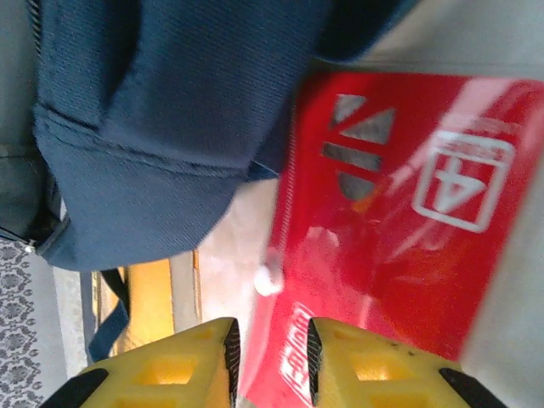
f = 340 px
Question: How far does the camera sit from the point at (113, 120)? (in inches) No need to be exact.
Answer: 3

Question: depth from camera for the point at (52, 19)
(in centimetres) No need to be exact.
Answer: 7

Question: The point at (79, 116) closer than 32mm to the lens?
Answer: nope

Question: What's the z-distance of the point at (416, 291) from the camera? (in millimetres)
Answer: 99

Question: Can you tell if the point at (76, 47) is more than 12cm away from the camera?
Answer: nope

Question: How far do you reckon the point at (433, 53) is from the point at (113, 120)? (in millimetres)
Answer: 87

